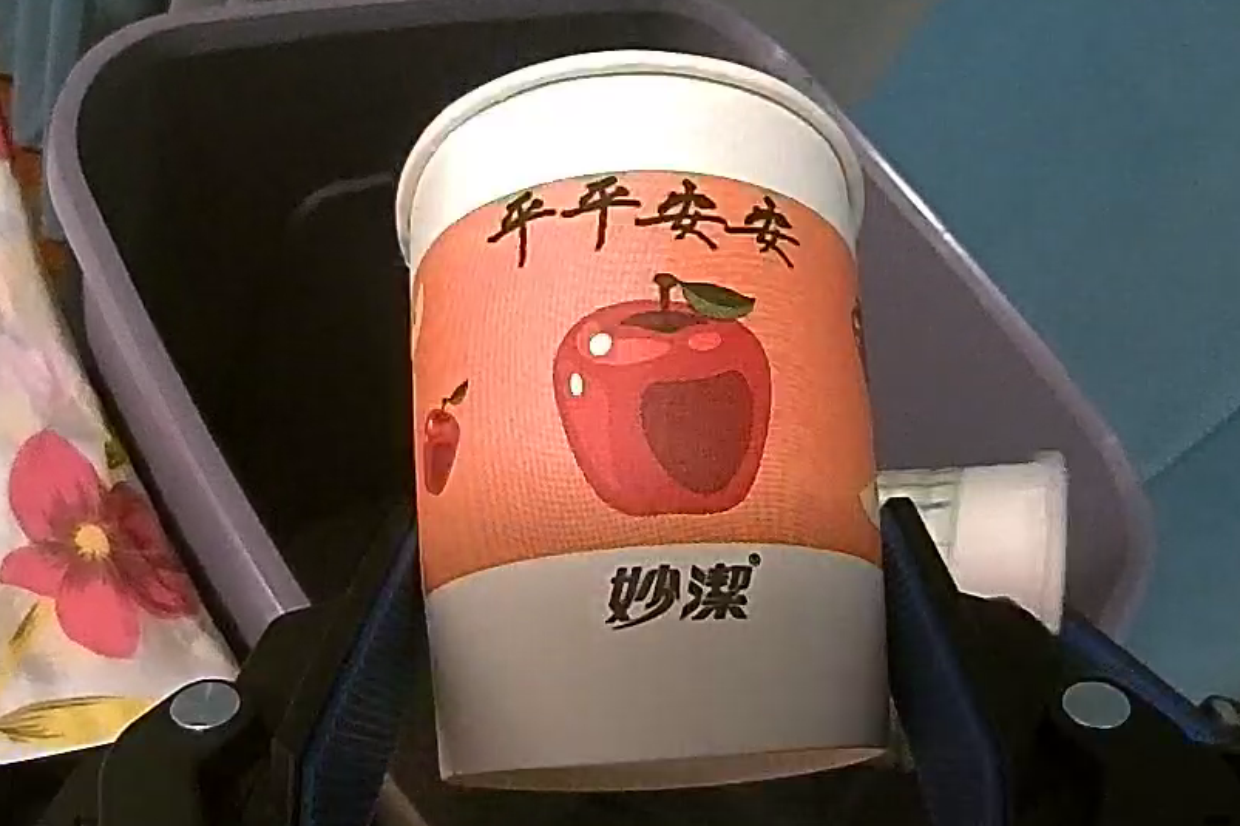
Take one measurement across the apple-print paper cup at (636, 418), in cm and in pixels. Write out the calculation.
Physical size: about 5.2 cm
Edges: (414, 429), (869, 408)
Apparent size = sqrt((869 - 414)^2 + (429 - 408)^2) = 455 px
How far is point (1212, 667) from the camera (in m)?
0.227
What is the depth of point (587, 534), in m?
0.088
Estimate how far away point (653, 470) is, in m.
0.090
